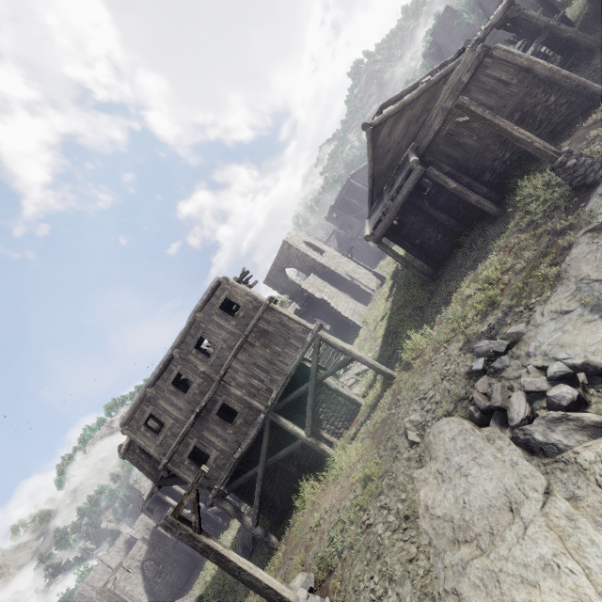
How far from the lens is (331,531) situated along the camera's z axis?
32.2ft

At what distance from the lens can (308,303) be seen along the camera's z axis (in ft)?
110

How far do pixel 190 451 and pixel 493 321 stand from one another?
46.3 feet

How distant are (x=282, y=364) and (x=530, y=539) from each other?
11280 mm

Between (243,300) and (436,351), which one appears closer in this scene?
(436,351)

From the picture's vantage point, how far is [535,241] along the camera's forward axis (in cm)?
1012

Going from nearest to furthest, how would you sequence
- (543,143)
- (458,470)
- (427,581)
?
(427,581), (458,470), (543,143)

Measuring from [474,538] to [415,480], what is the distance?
10.2 feet

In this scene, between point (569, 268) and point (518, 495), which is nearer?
point (518, 495)

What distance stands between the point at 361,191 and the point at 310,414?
3866 cm

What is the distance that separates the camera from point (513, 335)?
8453mm

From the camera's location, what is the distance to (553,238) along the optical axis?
933 centimetres

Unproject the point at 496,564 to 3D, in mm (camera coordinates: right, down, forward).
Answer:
(3209, 4338, 4949)

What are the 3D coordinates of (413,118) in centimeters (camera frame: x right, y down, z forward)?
(576, -933, 1543)

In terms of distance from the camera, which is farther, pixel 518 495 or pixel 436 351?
pixel 436 351

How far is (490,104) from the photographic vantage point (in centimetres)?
1391

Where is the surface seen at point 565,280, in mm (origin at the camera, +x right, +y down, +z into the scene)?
(7051, -539, 8016)

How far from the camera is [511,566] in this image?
473 cm

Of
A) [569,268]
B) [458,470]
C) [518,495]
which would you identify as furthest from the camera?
[569,268]

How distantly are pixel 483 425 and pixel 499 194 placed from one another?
12.6 meters

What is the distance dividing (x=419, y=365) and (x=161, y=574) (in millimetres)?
54575

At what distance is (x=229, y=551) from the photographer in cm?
703

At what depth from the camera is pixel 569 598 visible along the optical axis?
12.6ft
